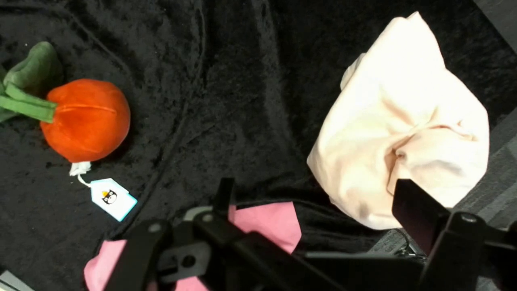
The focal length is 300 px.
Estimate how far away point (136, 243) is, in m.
0.098
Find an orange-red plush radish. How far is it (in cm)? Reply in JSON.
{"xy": [87, 121], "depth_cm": 26.6}
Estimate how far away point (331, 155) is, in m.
0.307
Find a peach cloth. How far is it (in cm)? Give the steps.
Pixel: (404, 117)
Opposite edges: (320, 184), (464, 84)
Apparent size = √((464 - 320)² + (184 - 84)²) = 175 px
True size ≈ 18.7 cm
Distance = focal length × true size / apparent size = 300 × 18.7 / 175 = 32.1 cm
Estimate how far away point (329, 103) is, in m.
0.344
